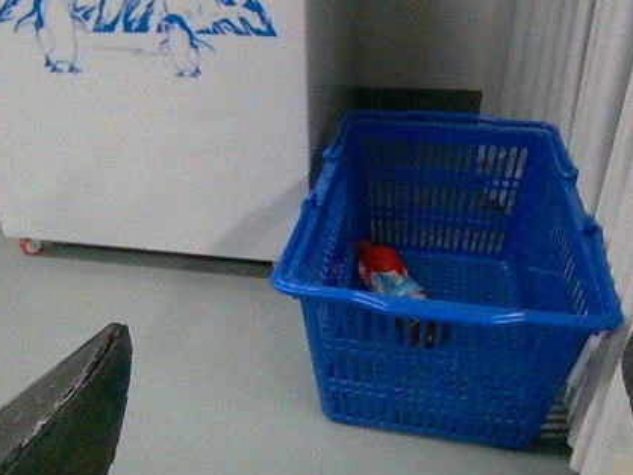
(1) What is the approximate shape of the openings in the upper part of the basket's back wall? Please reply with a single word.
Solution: Rectangular
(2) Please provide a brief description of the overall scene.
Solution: A blue plastic basket rests on a pale grey floor with a small red and light-coloured item inside it. Behind it to the left stands a large white cabinet-like unit decorated with blue penguin drawings, and a pale, vertically ridged surface runs along the right side. Dark parts intrude at the left and right edges of the view.
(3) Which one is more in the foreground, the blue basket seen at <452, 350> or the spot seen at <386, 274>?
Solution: The blue basket
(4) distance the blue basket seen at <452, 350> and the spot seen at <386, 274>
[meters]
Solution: Approximately 0.257 meters
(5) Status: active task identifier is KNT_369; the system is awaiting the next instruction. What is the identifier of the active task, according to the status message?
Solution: The identifier of the active task is KNT_369.
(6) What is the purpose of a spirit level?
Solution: A spirit level is used to check whether a surface is horizontal or vertical.
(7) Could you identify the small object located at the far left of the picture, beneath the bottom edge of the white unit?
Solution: It appears to be a small red and white caster wheel.
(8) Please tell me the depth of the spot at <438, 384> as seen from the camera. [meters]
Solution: Approximately 0.674 meters
